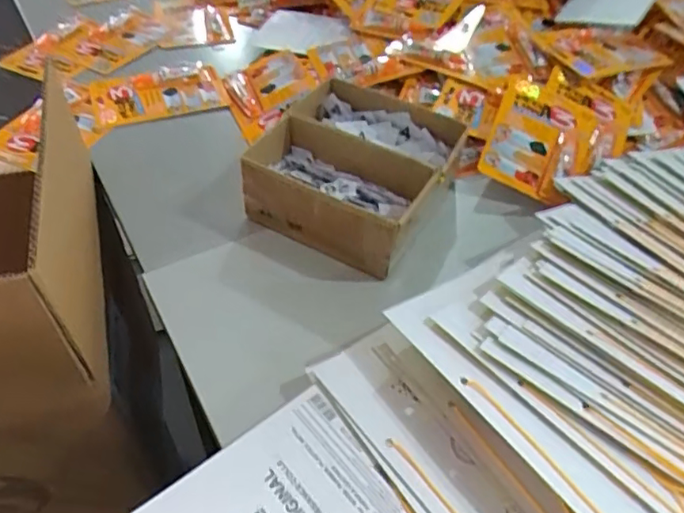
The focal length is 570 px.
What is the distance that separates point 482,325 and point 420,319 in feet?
0.145

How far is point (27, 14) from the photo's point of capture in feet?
2.925

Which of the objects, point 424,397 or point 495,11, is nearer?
point 424,397

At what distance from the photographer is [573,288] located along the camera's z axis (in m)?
0.430

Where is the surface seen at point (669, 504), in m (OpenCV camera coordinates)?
(0.192, 0.145, 0.335)

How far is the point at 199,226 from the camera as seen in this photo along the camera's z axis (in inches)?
21.89

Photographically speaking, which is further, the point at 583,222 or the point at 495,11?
the point at 495,11

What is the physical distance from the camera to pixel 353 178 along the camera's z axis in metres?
0.546

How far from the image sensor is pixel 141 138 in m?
0.644

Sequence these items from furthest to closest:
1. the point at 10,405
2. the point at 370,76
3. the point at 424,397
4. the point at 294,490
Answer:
the point at 370,76 → the point at 10,405 → the point at 424,397 → the point at 294,490

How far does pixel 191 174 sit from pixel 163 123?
9.3 cm

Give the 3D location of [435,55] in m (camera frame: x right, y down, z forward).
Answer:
(0.107, -0.228, 0.650)

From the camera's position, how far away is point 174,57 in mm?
728

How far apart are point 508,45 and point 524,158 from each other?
0.563ft

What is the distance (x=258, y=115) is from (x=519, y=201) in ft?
1.000

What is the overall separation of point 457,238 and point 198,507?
1.081ft

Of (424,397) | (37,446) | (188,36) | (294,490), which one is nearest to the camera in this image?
(294,490)

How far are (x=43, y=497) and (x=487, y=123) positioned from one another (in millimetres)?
624

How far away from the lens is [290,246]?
0.548m

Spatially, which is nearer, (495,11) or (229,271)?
(229,271)

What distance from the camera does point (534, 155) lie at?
59.1 centimetres

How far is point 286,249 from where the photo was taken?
0.547 m

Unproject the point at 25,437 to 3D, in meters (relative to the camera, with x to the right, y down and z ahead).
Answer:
(-0.285, 0.163, 0.516)
